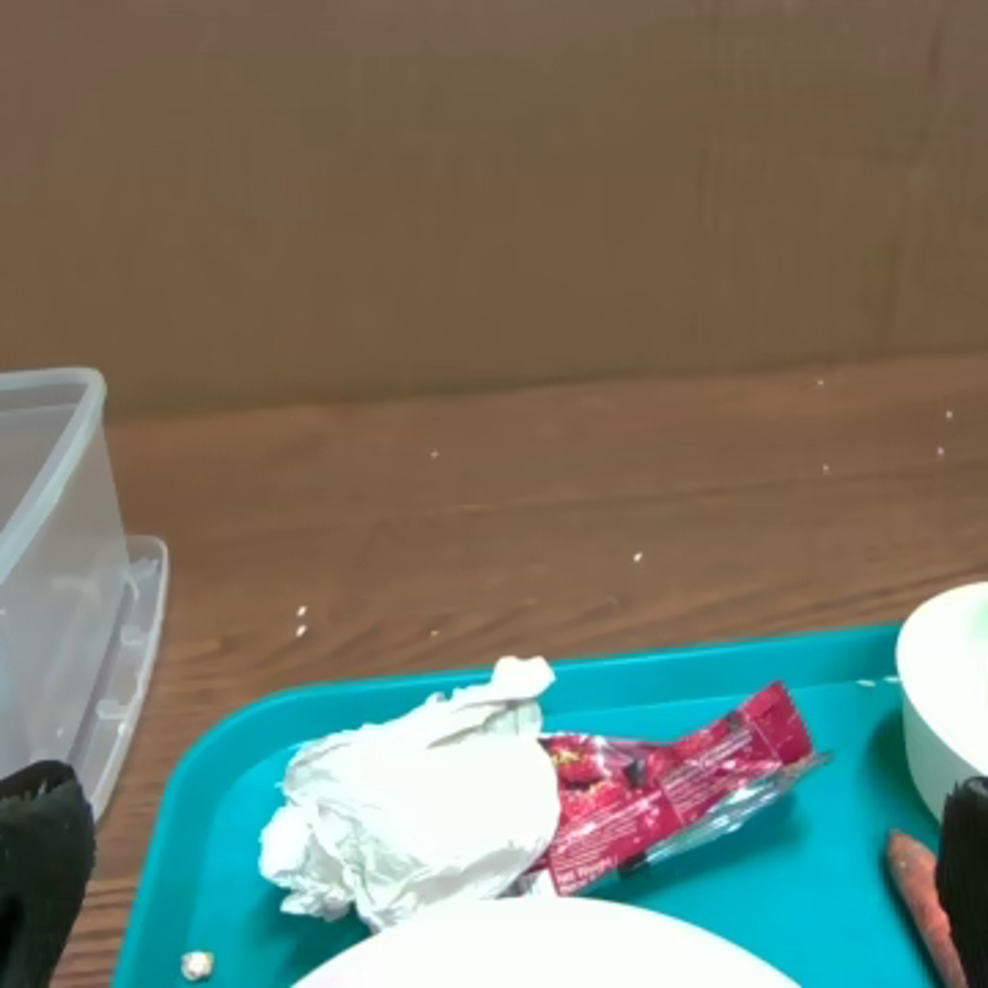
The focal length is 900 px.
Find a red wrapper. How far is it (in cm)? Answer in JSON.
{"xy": [654, 797], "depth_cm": 28.0}
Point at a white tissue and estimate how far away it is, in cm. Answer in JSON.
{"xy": [415, 821], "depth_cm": 25.2}
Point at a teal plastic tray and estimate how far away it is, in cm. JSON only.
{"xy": [780, 887], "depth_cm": 27.1}
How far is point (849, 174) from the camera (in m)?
0.58
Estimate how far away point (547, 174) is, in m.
0.56
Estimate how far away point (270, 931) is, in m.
0.26
